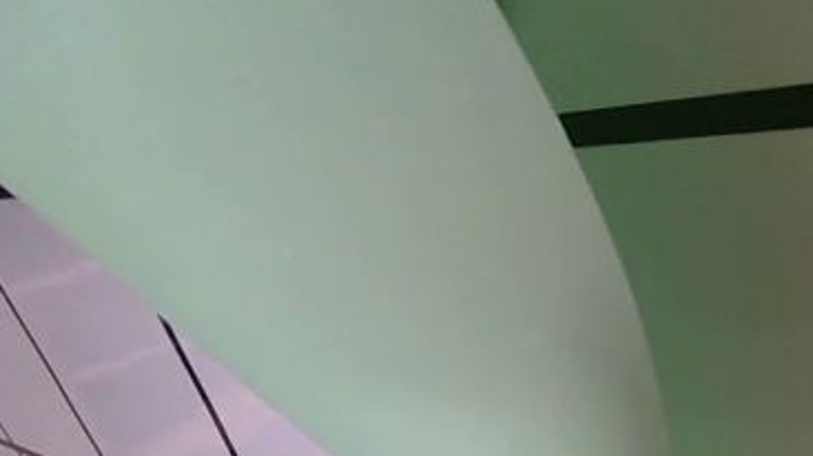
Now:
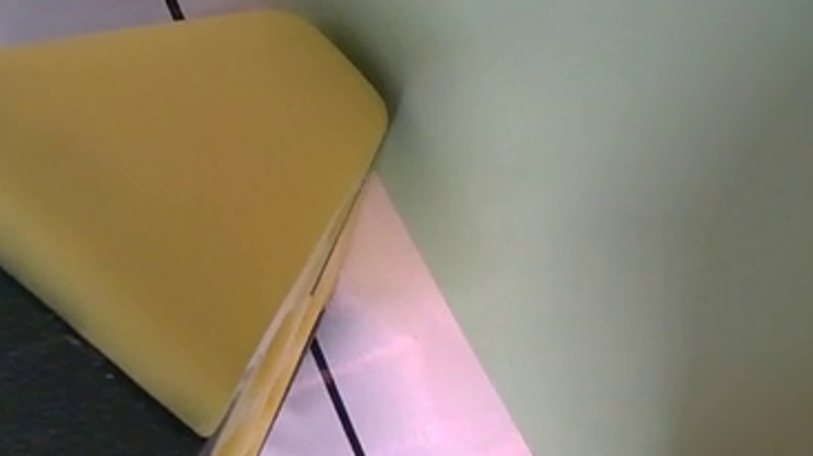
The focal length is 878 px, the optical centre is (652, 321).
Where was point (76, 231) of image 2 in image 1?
out of view
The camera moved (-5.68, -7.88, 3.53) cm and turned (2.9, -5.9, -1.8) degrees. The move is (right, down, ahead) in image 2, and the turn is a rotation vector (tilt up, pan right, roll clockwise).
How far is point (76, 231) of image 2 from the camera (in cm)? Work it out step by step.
Match in image 1: out of view, so can't triangulate
Depth ≈ 6.3 cm
